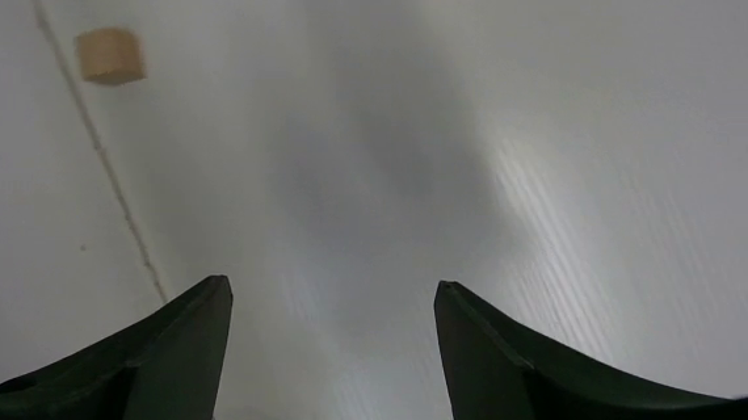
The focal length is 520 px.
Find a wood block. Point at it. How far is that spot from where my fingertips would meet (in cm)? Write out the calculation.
Where the fingertips would meet: at (328, 296), depth ~ 14.9 cm
Wood block: at (108, 51), depth ~ 34.0 cm
Forward = object depth - fingertip depth = 34.0 - 14.9 = 19.1 cm
Right of the fingertips ~ -14.9 cm
Down from the fingertips ~ -13.4 cm
Straight-line distance = sqrt(forward**2 + right**2 + down**2) = sqrt(19.1**2 + (-14.9)**2 + (-13.4)**2) = 27.7 cm
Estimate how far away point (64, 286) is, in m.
0.39
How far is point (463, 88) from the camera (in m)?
0.32
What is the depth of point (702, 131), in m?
0.29
